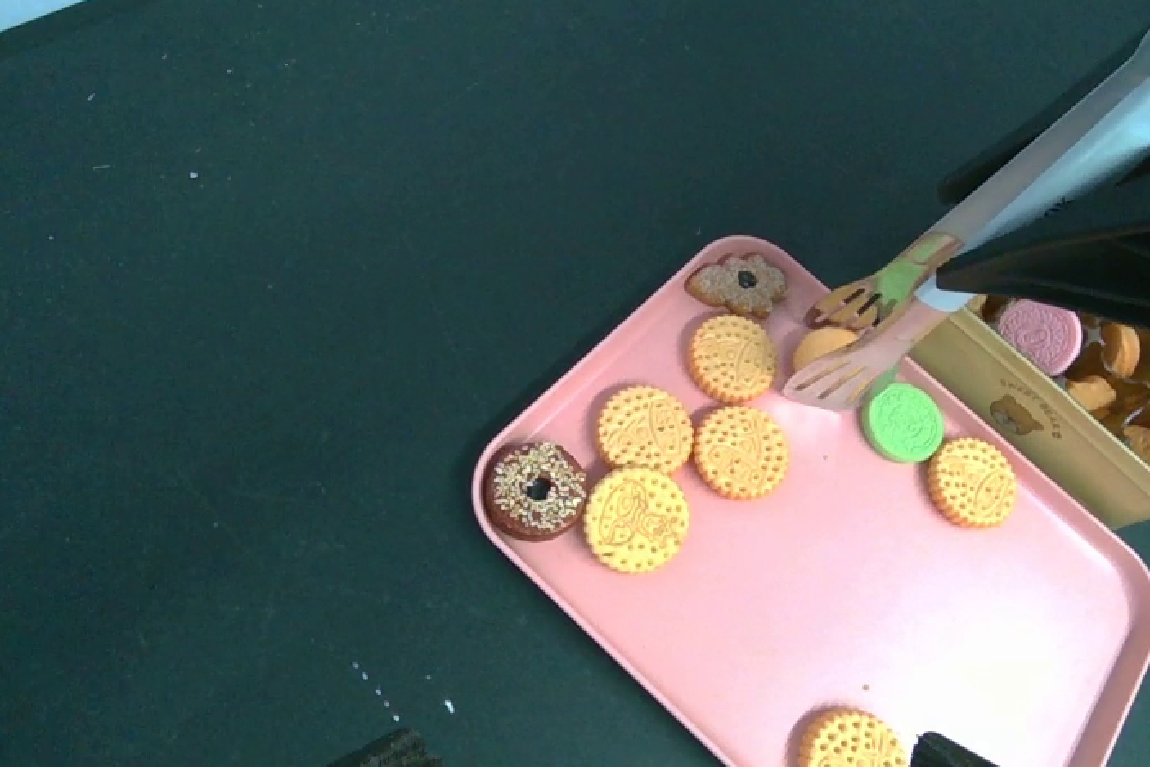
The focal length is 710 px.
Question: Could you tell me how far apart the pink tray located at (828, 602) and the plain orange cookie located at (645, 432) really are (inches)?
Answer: 4.6 inches

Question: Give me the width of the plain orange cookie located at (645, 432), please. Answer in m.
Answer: 0.045 metres

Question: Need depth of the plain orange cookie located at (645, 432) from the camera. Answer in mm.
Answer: 338 millimetres

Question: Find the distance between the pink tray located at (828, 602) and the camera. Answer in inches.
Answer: 13.2 inches

